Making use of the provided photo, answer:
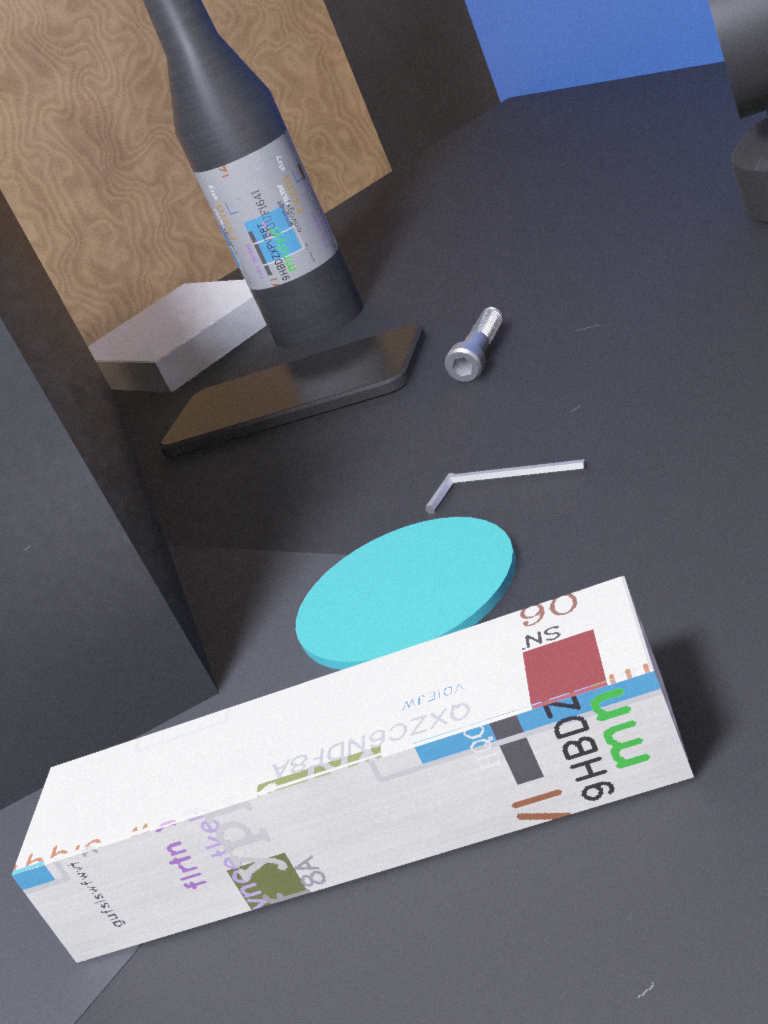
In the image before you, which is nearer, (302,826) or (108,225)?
(302,826)

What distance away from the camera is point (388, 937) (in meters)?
0.32

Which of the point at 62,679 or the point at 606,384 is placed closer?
the point at 62,679

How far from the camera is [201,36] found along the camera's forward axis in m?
0.69

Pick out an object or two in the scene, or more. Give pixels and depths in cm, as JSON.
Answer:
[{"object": "bolt", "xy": [474, 348], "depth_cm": 59.8}, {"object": "phone", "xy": [296, 391], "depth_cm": 66.6}]

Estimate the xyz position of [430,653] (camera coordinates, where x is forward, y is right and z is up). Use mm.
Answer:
(352, 13, -40)

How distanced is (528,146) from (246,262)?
30.9 centimetres

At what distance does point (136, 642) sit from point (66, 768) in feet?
0.23

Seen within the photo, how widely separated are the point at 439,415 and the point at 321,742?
0.904ft

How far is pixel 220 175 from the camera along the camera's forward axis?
0.71 meters

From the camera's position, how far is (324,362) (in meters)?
0.69

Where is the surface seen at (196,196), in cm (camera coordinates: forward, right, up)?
(120.7, -18.1, 30.5)

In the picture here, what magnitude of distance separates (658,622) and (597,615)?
5.9cm

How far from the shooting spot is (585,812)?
1.087 feet

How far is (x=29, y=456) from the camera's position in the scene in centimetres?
40.4

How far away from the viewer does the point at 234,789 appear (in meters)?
0.33

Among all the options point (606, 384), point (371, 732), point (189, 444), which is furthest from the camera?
point (189, 444)

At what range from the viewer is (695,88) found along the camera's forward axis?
2.937 ft
